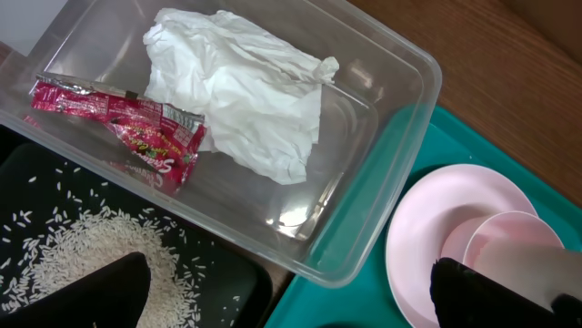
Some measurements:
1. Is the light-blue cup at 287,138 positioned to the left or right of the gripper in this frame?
Light-blue cup not found.
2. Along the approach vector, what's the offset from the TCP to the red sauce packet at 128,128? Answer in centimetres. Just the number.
17.3
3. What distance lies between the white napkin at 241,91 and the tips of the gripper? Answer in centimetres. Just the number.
21.0
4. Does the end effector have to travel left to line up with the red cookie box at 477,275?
Not found.
